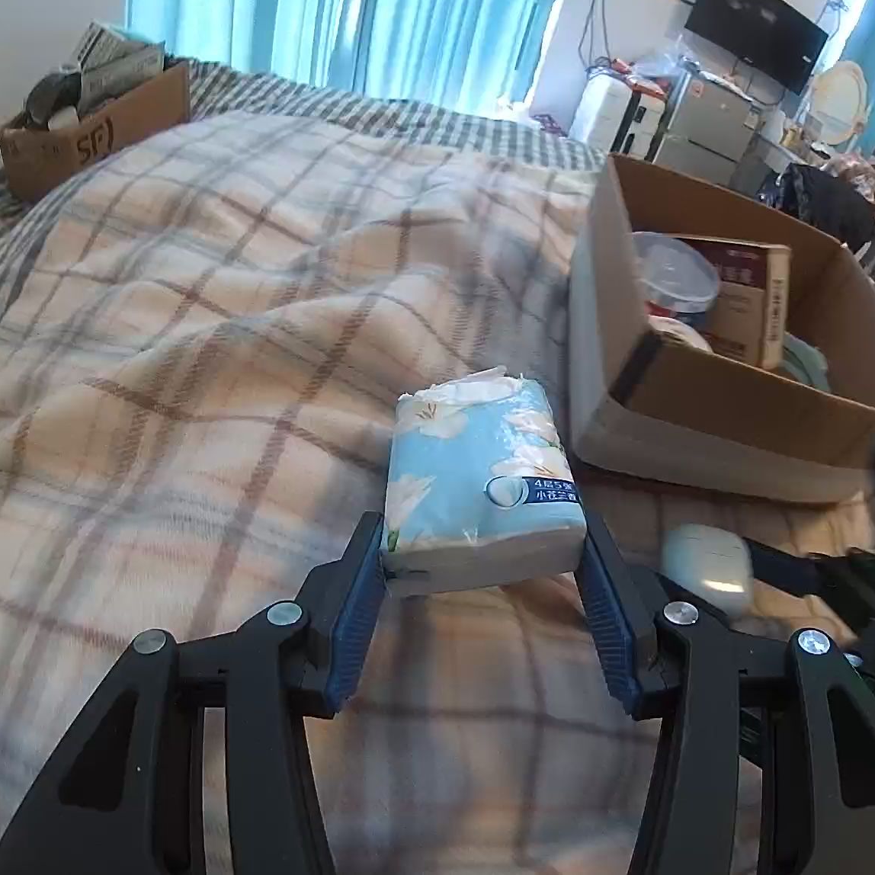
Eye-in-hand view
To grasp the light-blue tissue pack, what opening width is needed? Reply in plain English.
I'd put it at 0.048 m.
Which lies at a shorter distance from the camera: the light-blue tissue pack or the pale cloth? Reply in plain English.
The light-blue tissue pack is nearer.
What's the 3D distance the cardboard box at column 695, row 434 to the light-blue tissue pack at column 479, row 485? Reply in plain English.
0.129 m
